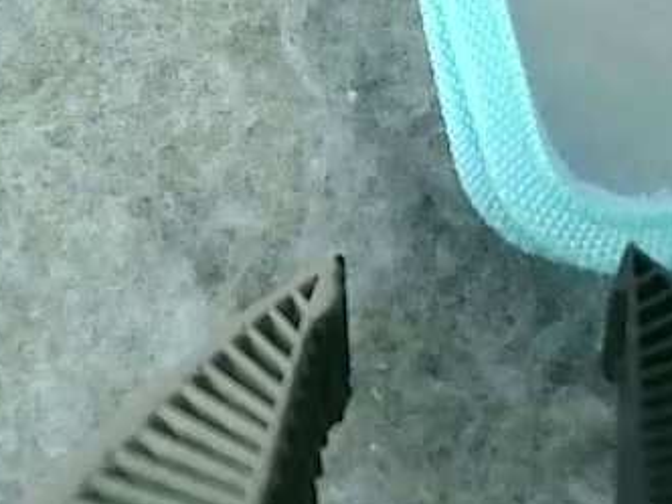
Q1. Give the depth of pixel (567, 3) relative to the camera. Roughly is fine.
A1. Approx. 15cm

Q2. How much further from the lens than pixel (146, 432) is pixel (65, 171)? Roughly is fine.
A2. Approx. 6cm

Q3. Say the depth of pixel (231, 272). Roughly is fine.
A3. Approx. 15cm

